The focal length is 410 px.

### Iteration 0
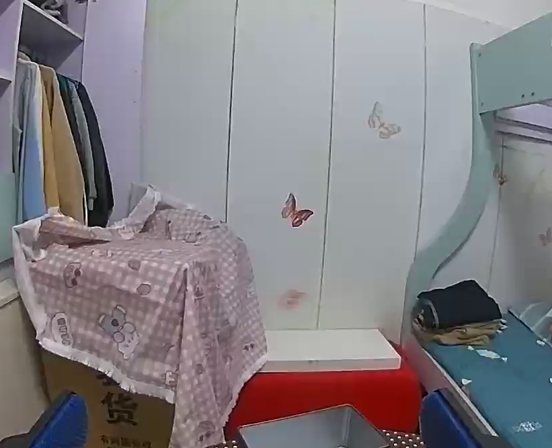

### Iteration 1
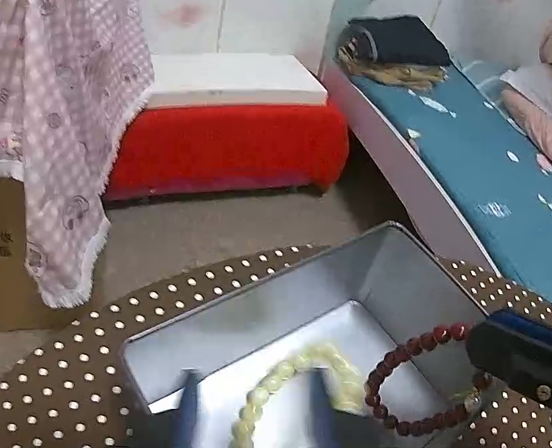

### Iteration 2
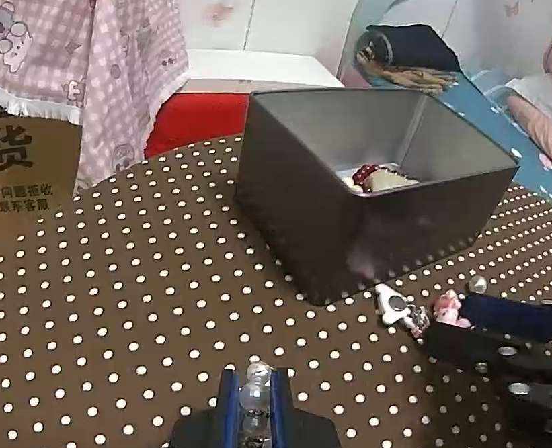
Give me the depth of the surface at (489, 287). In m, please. 0.24 m
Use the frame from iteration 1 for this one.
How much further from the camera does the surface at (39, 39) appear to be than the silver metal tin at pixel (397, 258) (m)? 0.25 m
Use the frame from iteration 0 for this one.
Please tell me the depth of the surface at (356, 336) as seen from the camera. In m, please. 1.66 m
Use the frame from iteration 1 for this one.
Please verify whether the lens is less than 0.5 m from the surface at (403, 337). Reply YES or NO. YES
